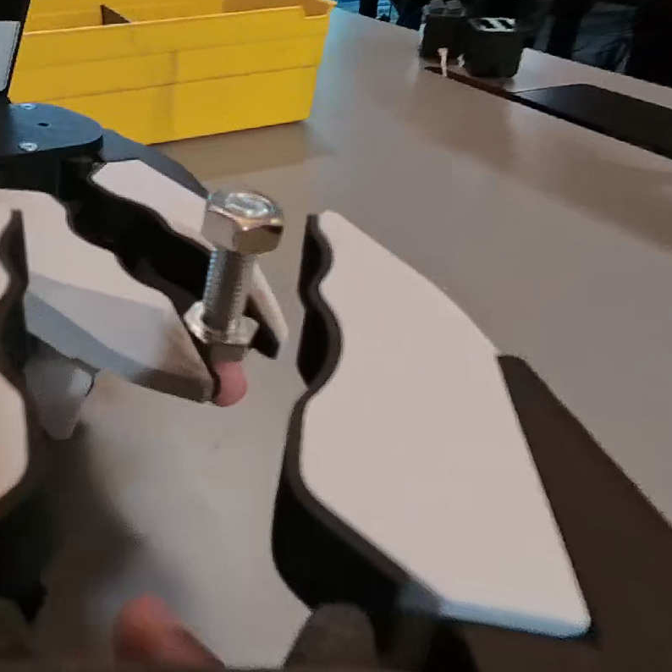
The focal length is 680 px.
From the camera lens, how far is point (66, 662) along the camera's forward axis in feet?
0.648

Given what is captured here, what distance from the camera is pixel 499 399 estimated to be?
3.72 inches

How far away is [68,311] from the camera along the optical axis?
147 mm

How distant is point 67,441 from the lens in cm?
26.3

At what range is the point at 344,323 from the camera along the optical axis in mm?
101

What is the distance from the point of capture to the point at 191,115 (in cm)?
53.5

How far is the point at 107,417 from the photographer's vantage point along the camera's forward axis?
0.277 meters
